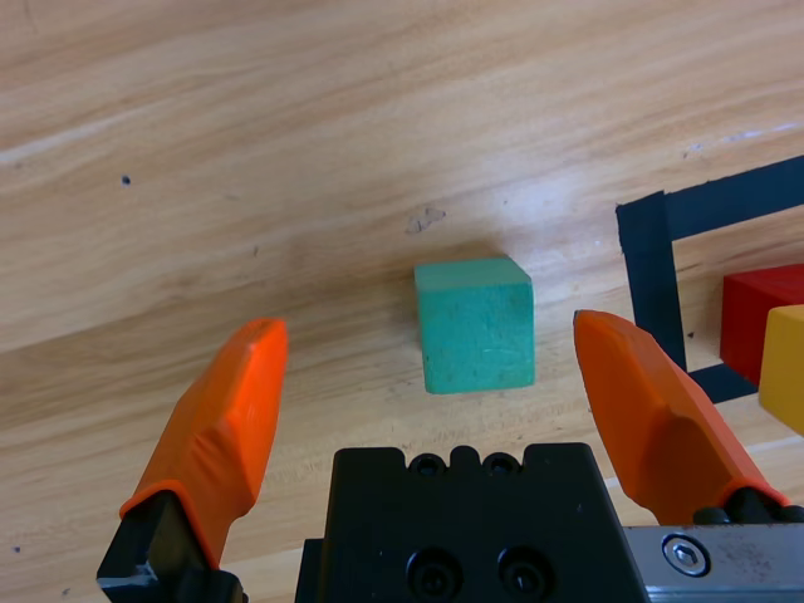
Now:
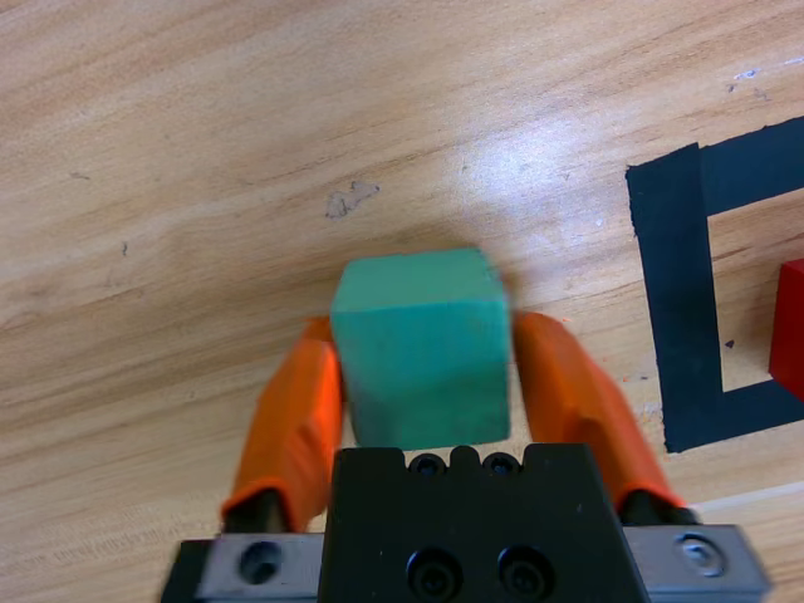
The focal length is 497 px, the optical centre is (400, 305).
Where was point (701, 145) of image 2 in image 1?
[666, 192]
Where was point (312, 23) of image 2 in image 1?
[408, 102]
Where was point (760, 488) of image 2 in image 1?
hidden
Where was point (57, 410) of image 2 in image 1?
[181, 376]
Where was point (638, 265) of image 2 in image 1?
[625, 274]
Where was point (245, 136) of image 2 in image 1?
[355, 174]
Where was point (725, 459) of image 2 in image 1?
hidden
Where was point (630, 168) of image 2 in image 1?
[618, 206]
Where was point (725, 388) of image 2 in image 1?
[689, 369]
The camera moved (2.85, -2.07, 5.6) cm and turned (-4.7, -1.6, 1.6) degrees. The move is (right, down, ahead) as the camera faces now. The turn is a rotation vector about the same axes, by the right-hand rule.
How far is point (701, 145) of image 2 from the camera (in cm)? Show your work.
Match in image 1: (666, 192)
Lens distortion: small
With the camera's turn undone = (666, 192) rotated by (4.7, 1.6, -1.6) degrees = (687, 138)
Parallax in x = 687 - 701 = -14 px
Pixels from centre = 687 - 400 = 287 px
Depth = (focal length * move right - pixels from centre * move ahead) / parallax = (497 * 2.85 - 287 * 5.6) / (-14) = (1416.45 - 1607.2) / (-14) = -190.75 / (-14) = 13.6 cm
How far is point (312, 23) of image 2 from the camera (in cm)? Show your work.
Match in image 1: (408, 102)
Lens distortion: small
With the camera's turn undone = (408, 102) rotated by (4.7, 1.6, -1.6) degrees = (416, 52)
Parallax in x = 416 - 312 = 104 px
Pixels from centre = 416 - 400 = 16 px
Depth = (focal length * move right - pixels from centre * move ahead) / parallax = (497 * 2.85 - 16 * 5.6) / 104 = (1416.45 - 89.6) / 104 = 1326.85 / 104 = 12.8 cm
